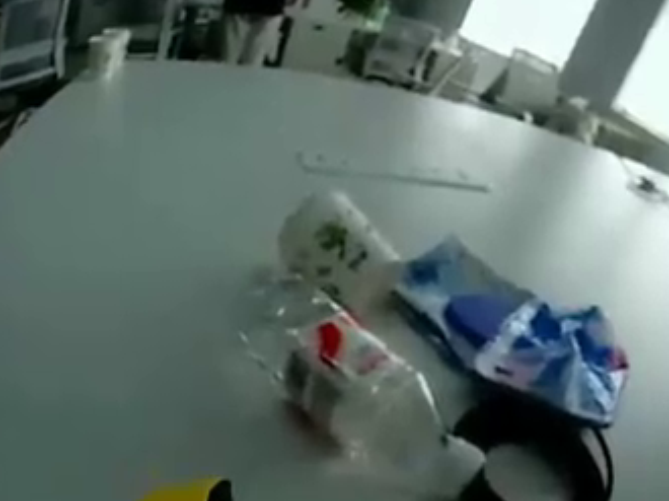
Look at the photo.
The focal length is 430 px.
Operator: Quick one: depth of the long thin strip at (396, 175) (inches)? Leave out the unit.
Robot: 23.0
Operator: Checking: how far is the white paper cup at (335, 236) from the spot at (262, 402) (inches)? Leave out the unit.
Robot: 5.1
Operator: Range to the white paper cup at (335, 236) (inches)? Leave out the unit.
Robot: 12.4
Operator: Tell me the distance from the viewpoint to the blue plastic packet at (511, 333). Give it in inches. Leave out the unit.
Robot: 12.6
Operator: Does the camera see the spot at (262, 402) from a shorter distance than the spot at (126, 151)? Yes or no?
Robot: yes
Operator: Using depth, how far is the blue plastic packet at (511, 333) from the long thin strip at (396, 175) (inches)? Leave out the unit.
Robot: 12.6
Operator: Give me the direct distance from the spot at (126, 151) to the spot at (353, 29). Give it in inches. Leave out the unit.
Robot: 119.4
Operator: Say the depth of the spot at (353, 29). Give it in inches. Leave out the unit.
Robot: 120.4
